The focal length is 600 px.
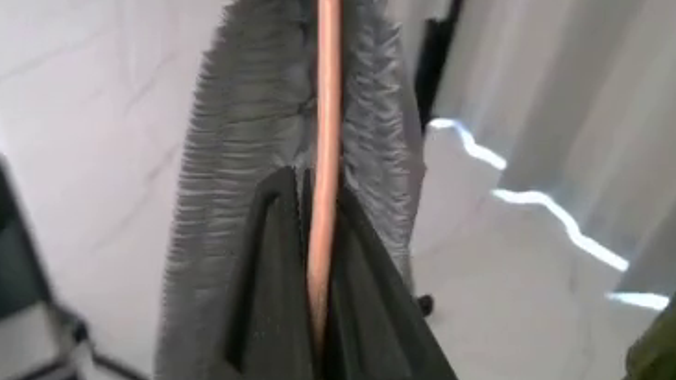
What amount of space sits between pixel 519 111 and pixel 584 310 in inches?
21.24

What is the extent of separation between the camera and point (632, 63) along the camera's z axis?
1.425m

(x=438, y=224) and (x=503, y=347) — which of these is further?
(x=438, y=224)

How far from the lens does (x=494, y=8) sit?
171.7cm

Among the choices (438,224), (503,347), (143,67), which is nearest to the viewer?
(503,347)

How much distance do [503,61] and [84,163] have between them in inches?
47.76

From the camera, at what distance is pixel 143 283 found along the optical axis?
1348mm

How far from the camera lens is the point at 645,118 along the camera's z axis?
1.436 metres

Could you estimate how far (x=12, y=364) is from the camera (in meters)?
0.378

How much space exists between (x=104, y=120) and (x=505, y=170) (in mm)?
1186

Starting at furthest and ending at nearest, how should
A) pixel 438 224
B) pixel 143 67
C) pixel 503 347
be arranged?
pixel 143 67
pixel 438 224
pixel 503 347

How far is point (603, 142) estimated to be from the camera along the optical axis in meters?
1.555

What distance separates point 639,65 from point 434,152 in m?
0.607

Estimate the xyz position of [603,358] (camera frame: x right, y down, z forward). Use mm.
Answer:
(575, 372, 1385)

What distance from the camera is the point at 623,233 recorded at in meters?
1.569

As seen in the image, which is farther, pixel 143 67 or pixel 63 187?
pixel 143 67

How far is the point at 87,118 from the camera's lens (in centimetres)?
176.4

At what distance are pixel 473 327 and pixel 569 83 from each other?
63.9 centimetres

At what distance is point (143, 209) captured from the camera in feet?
4.981

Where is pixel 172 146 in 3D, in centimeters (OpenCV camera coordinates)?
(-48.7, -12.9, 171.5)

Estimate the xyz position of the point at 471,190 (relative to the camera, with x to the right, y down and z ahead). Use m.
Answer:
(0.372, 0.003, 1.761)

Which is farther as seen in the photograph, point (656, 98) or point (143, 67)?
point (143, 67)

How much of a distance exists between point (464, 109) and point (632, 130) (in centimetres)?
55.5
